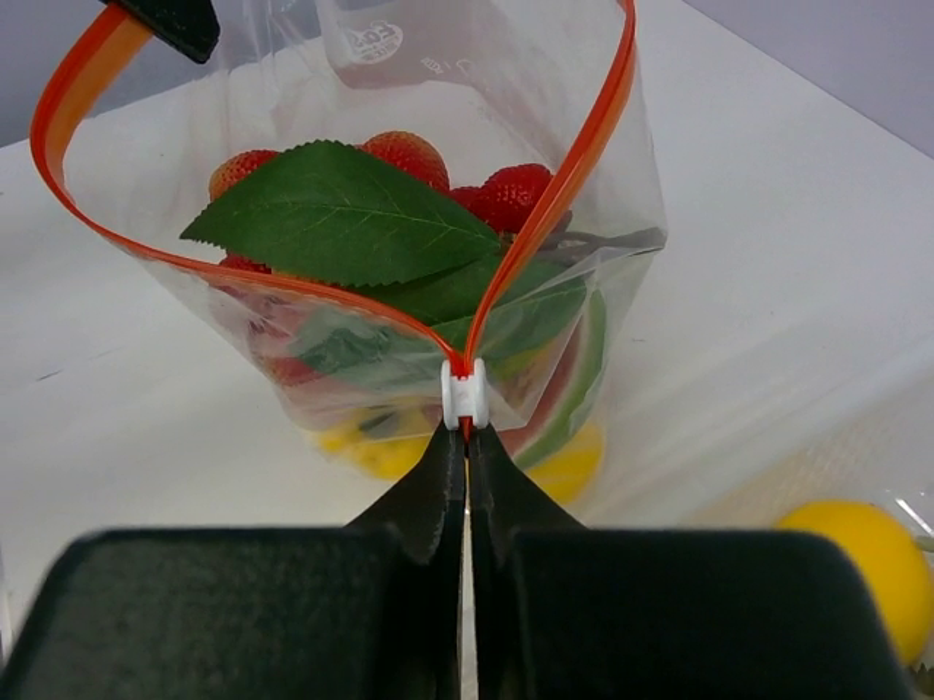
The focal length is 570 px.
[INFO] the green leaf seen at [326, 212] tip-to-tip length: 7 centimeters.
[INFO] the green leaf seen at [326, 212]_width: 4 centimeters.
[INFO] camera range to the green leaf seen at [326, 212]: 14 centimeters.
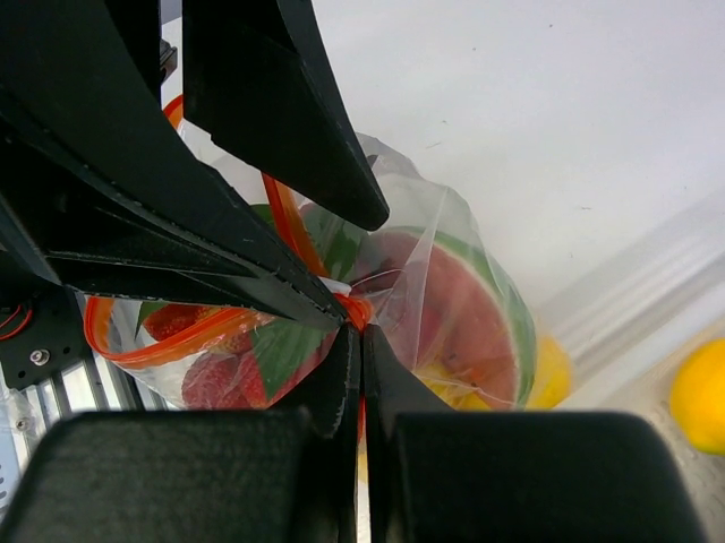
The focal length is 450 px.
[INFO] the watermelon slice_width: 6 centimeters.
[INFO] camera range to the watermelon slice: 21 centimeters.
